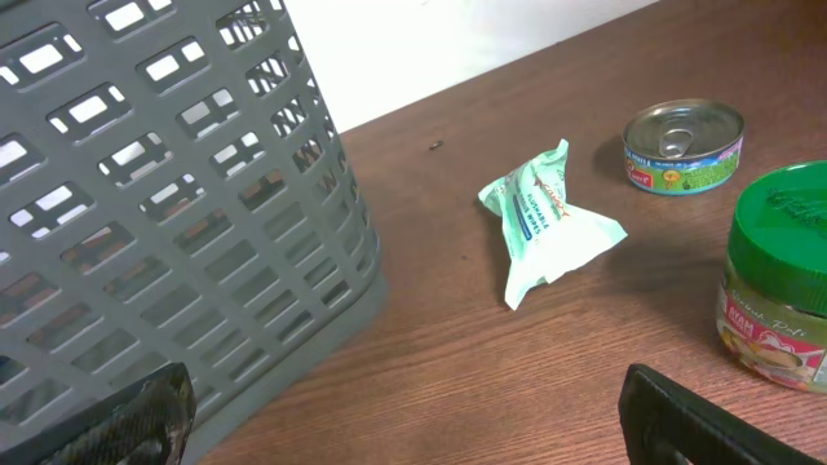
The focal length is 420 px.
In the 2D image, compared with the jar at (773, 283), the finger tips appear lower.
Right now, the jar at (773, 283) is 0.160 m from the gripper tips.
